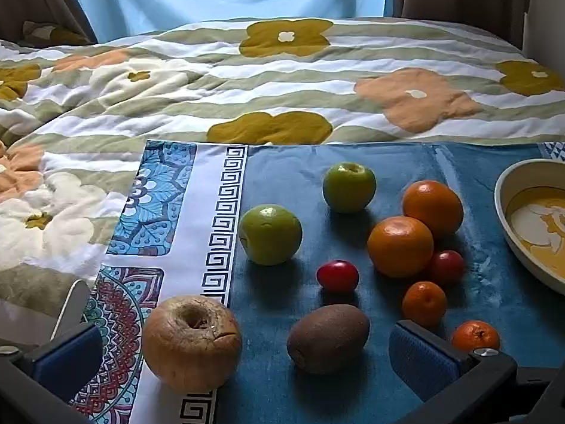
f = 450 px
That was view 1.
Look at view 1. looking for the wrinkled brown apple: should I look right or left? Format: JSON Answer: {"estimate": "left"}
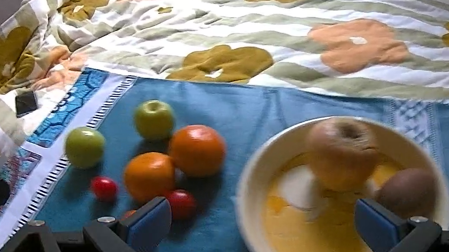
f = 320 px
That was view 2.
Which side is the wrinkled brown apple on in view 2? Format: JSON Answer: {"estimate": "right"}
